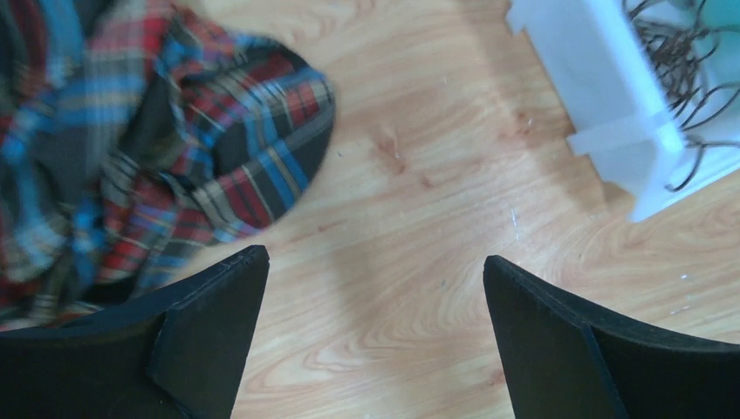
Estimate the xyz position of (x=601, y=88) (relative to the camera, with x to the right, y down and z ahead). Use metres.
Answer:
(0.121, -0.067, 0.200)

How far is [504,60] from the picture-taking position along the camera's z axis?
0.251m

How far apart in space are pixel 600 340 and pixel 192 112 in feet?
0.739

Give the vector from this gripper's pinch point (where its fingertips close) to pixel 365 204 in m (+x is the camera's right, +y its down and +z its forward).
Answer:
(-0.007, -0.024, 0.102)

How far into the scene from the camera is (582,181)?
0.253m

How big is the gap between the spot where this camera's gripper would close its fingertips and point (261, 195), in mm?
115

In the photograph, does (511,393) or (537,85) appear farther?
(537,85)

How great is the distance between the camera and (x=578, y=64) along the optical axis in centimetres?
21.2

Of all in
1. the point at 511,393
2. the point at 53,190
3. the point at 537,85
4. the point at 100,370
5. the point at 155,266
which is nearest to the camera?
the point at 100,370

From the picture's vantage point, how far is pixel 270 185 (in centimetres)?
23.5

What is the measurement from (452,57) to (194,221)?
195mm

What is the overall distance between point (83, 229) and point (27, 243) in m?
0.024

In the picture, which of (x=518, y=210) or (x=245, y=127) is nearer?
(x=245, y=127)

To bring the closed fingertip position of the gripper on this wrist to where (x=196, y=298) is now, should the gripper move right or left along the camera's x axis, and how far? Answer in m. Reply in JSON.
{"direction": "left", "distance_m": 0.044}

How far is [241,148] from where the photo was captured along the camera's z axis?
0.231m

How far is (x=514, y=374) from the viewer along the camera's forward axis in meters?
0.115

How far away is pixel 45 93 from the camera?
0.599 feet

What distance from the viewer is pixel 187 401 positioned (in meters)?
0.090

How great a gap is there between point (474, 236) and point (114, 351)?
0.219 metres

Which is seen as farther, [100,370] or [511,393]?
[511,393]

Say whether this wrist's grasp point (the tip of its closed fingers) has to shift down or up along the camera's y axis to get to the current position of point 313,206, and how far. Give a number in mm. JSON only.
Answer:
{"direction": "up", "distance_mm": 23}

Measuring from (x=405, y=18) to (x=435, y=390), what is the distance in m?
0.251

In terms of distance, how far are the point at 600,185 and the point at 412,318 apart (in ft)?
0.512

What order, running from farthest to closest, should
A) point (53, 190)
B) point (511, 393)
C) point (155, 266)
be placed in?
point (155, 266) → point (53, 190) → point (511, 393)

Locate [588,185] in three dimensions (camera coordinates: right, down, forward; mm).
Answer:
(144, -19, 254)

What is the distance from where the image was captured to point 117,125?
0.585ft

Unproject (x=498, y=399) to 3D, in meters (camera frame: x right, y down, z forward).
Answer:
(0.083, 0.127, 0.255)
